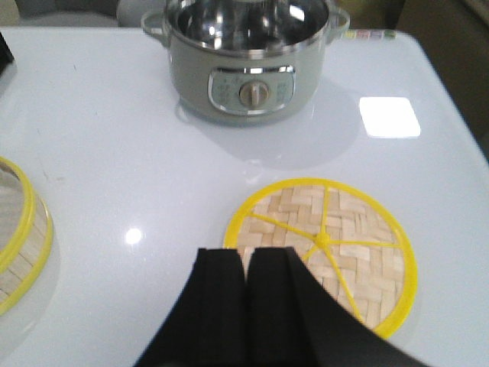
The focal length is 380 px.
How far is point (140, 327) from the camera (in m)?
0.402
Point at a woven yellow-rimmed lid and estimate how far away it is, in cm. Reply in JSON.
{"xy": [354, 246], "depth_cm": 42.8}
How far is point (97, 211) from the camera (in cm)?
48.9
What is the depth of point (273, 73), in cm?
49.8
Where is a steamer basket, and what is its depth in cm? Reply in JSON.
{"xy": [26, 222], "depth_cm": 40.5}
